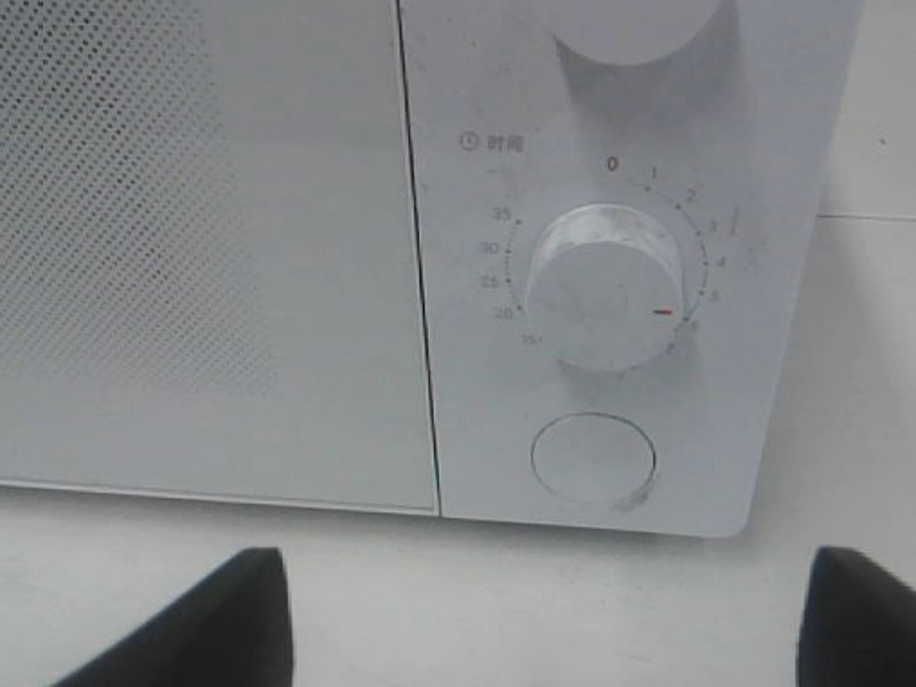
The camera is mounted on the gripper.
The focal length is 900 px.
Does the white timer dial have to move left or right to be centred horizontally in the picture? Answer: left
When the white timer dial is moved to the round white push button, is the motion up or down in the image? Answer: down
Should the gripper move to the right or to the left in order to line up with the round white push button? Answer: right
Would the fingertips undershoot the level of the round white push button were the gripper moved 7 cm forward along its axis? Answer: yes
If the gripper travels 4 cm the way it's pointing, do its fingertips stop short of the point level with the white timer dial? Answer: yes
